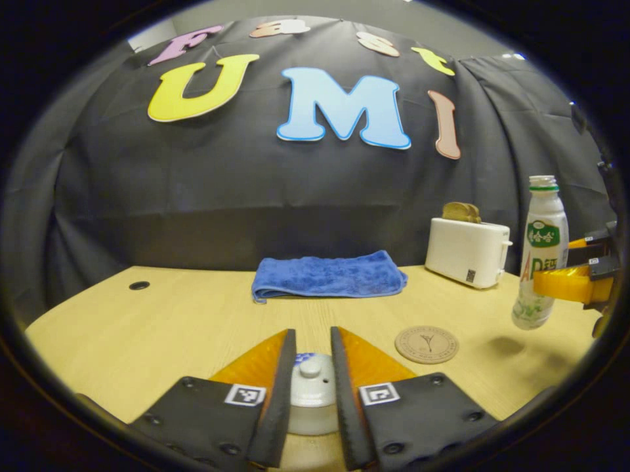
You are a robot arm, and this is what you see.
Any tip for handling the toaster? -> Keep it upright, avoid the slots.
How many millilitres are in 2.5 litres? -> There are 2500 millilitres in 2.5 litres.
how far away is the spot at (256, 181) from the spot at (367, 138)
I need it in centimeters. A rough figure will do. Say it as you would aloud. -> thirty-four centimetres
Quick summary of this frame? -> A wide-angle view of a two-finger gripper over a light wood table with a blue towel, a white toaster and a round coaster, while another gripper holds a bottle at the right and colorful letters hang on a dark backdrop.
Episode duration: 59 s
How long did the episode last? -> The episode lasted 59 s.
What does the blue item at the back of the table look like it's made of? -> It looks like soft terry cloth fabric.
